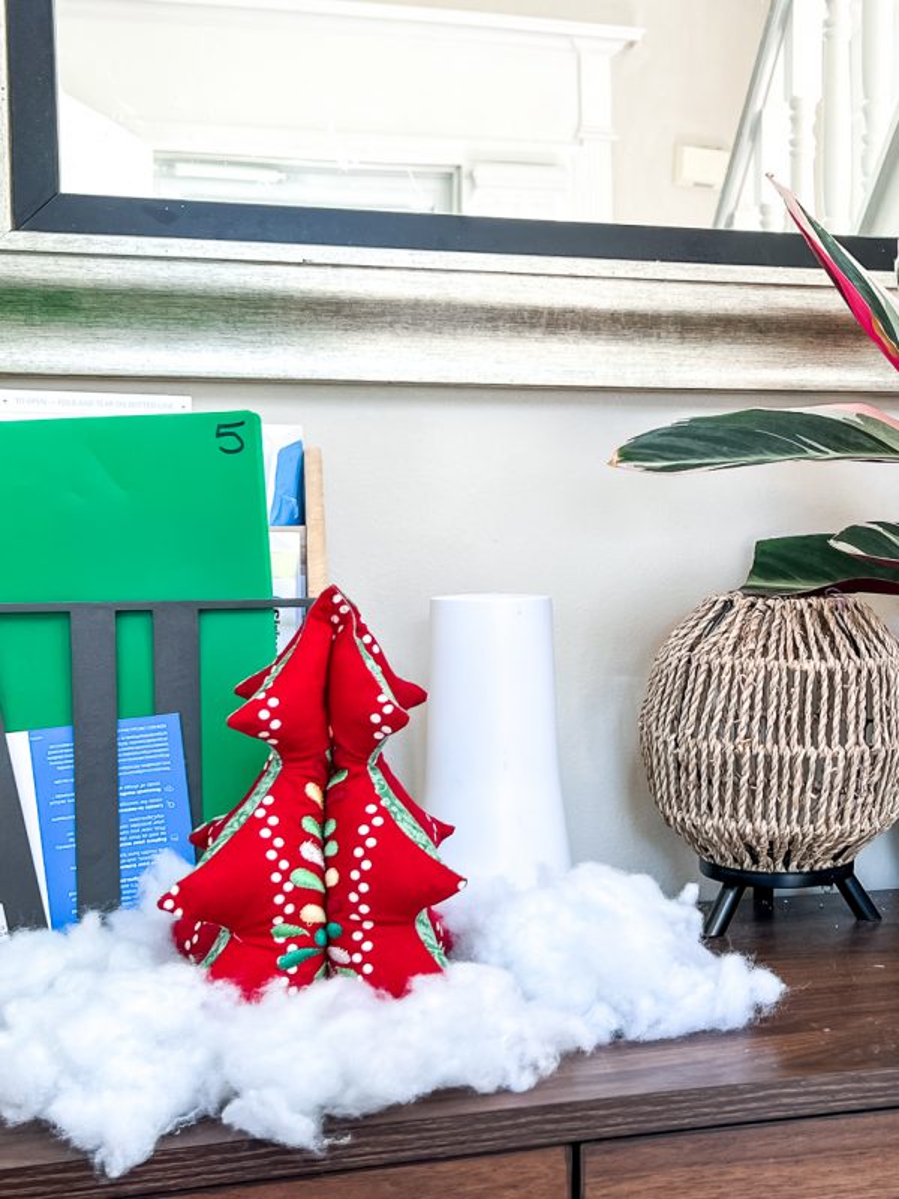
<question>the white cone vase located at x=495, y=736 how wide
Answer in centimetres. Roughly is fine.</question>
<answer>8 centimetres.</answer>
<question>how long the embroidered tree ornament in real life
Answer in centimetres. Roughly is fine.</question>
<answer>22 centimetres.</answer>
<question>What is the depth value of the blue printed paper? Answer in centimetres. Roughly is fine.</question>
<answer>102 centimetres.</answer>
